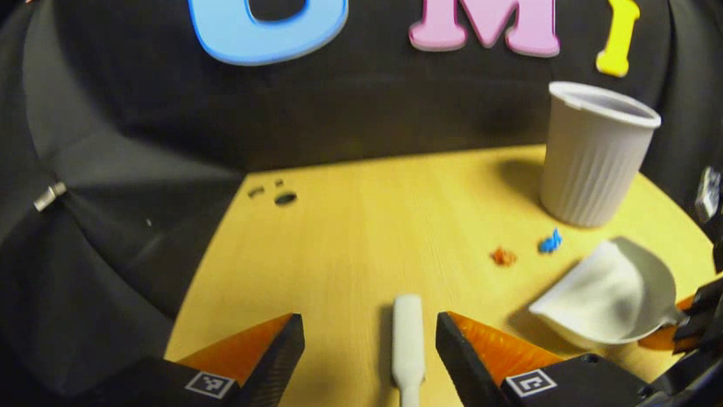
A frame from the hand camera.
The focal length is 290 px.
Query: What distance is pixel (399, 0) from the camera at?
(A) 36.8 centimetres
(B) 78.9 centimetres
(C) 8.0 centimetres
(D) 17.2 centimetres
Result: (A) 36.8 centimetres
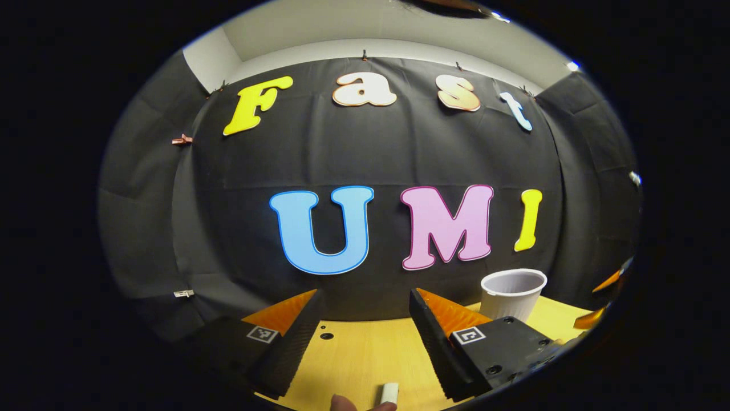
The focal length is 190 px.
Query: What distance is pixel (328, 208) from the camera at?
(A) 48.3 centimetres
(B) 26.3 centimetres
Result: (A) 48.3 centimetres
